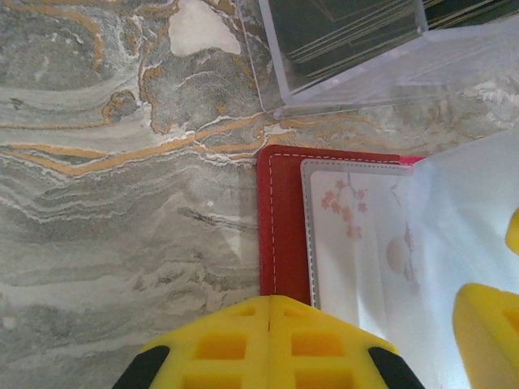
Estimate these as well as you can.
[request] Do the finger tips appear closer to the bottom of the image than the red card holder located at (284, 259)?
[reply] yes
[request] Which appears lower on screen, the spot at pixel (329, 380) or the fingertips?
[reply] the spot at pixel (329, 380)
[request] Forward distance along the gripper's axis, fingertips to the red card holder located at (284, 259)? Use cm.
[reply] 1.0
